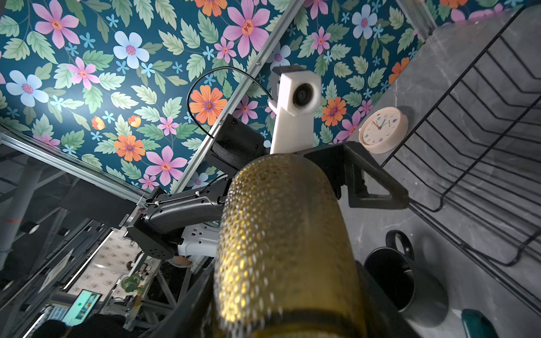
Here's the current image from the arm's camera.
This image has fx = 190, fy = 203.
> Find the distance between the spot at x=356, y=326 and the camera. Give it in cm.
~6.4 centimeters
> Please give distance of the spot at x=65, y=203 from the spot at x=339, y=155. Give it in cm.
~98.9 centimeters
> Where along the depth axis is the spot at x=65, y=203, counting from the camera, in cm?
~68.8 centimeters
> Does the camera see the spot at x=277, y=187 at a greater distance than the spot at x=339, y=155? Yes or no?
no
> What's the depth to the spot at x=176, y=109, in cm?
~61.5 centimeters
